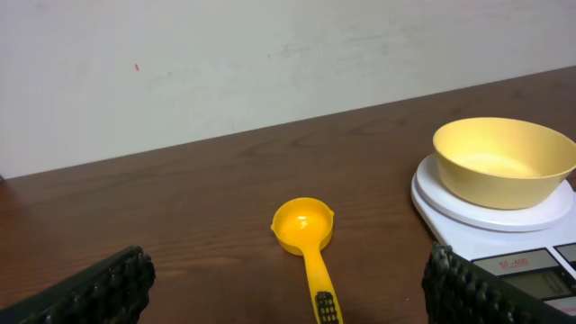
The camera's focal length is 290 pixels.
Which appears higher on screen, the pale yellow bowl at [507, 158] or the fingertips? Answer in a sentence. In the image, the pale yellow bowl at [507, 158] appears higher than the fingertips.
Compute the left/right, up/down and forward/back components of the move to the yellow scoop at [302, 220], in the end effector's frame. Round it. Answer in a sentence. The gripper should go 1 centimetre right, 14 centimetres down and 20 centimetres forward.
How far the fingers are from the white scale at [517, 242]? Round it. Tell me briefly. My estimate: 26 centimetres.
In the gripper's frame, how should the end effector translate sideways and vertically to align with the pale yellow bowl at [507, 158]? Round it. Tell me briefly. Move the gripper 24 centimetres right and 6 centimetres down.
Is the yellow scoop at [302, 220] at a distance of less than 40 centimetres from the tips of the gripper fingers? Yes
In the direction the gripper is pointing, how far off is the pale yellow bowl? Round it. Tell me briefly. 22 centimetres from the fingertips.
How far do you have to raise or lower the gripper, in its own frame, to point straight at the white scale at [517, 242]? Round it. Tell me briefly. It's 10 centimetres down in the gripper's frame.
